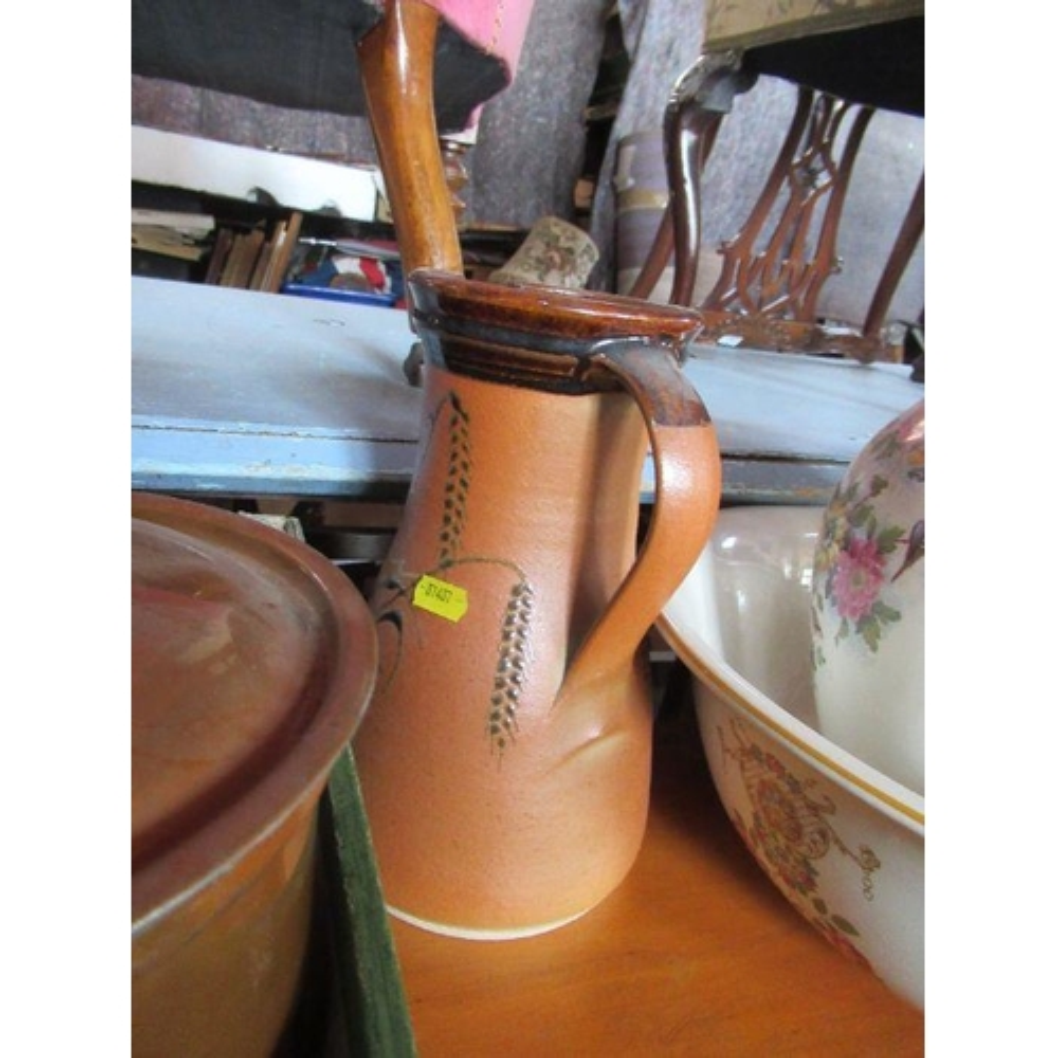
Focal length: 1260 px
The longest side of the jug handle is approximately 12.8 cm.
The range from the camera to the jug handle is 48.7 cm.
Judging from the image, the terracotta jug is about 28.1 cm long.
